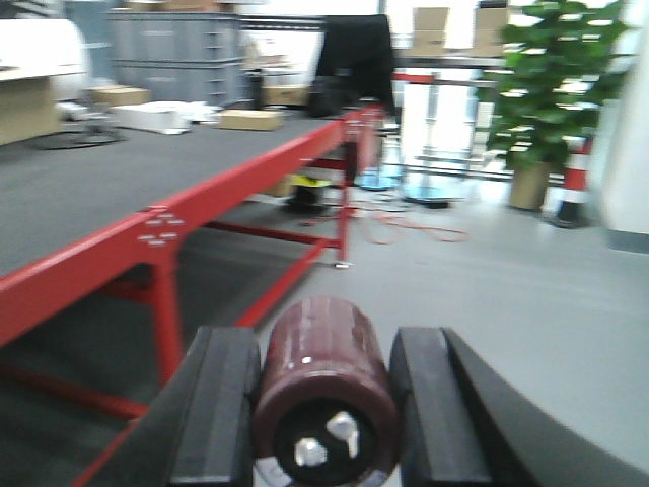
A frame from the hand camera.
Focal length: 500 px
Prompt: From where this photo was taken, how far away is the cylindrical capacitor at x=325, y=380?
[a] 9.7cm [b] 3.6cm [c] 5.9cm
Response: a

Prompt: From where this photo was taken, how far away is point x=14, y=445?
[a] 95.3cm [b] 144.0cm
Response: b

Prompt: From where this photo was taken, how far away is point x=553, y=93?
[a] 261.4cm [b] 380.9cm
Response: a

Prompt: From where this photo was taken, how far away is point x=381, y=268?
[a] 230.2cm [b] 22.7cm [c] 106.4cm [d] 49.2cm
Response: a

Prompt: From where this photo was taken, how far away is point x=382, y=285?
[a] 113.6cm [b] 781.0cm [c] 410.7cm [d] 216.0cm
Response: d

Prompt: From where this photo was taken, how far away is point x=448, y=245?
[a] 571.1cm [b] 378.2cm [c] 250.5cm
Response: c

